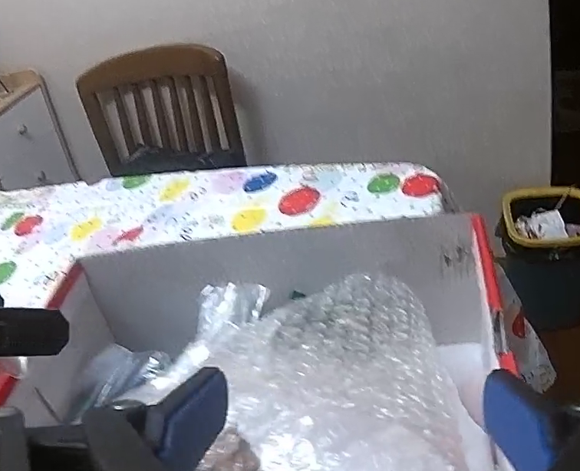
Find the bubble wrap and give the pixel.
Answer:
(363,390)

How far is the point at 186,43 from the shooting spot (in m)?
1.27

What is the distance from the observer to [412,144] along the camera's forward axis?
134.7cm

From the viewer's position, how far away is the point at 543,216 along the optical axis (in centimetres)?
127.6

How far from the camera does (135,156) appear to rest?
141.3cm

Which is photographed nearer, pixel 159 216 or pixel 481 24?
pixel 159 216

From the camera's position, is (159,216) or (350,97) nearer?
(159,216)

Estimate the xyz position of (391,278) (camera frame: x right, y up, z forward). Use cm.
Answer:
(6.3, -2.6, 35.0)

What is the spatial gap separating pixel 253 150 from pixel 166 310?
1.07 meters

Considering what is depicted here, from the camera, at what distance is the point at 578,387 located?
3.716 ft

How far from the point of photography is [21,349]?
0.612 feet

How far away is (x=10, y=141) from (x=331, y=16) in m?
0.83

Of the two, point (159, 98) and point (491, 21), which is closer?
point (491, 21)

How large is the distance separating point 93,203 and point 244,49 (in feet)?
2.33

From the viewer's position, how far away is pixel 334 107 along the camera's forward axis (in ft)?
4.37

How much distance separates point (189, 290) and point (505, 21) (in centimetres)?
105.3

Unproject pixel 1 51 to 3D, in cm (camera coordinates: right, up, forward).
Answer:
(-80.7, 50.2, 137.8)

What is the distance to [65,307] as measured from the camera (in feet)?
1.19
